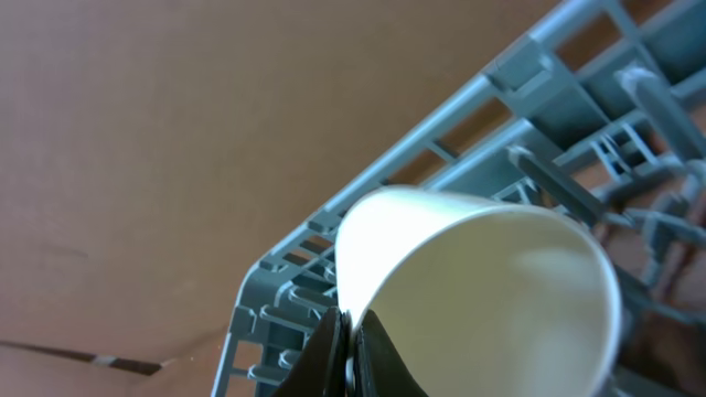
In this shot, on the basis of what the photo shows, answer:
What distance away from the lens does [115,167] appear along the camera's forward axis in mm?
365

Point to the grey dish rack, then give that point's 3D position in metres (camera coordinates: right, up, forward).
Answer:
(552, 131), at (0.132, 0.042, 0.231)

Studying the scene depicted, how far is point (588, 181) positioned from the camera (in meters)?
0.23

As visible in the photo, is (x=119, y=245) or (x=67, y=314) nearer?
(x=119, y=245)

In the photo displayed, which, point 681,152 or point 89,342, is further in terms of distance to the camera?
point 89,342

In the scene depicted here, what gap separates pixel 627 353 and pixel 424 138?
0.16m

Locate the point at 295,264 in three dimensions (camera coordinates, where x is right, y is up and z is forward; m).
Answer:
(-0.058, -0.071, 0.376)

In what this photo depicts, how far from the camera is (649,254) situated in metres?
0.18

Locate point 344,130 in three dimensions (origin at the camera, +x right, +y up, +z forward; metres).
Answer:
(-0.005, 0.059, 0.317)

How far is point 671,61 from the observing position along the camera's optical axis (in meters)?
0.19

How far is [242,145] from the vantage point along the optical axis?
336 millimetres

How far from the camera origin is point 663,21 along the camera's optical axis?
0.587 feet

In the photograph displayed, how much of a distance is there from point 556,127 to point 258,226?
323 mm

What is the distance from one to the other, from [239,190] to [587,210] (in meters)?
0.31

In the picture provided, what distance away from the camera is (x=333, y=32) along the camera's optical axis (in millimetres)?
254

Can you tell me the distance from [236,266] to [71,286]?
0.30 m

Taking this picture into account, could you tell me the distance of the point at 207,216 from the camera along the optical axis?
417 millimetres

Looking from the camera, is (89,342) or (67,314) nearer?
(67,314)

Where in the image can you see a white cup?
[484, 298]
